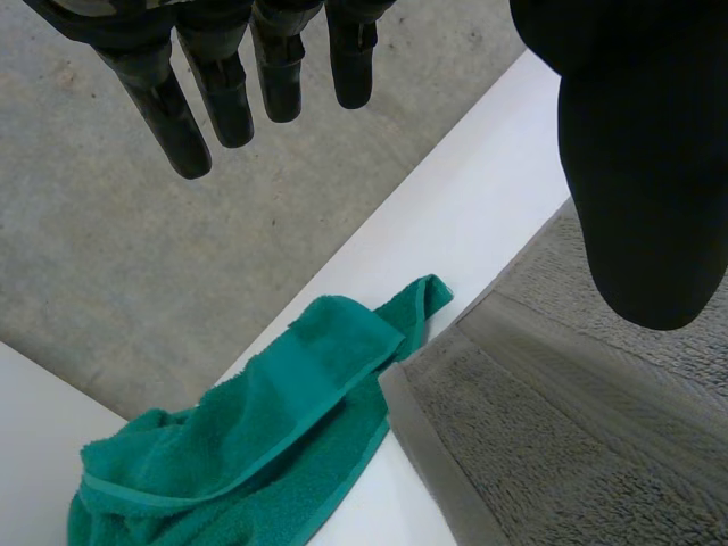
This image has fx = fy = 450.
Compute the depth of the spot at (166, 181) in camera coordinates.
Close to 60.8 cm.
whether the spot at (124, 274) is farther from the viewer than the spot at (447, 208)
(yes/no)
Yes.
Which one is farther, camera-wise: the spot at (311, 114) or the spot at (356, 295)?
The spot at (311, 114).
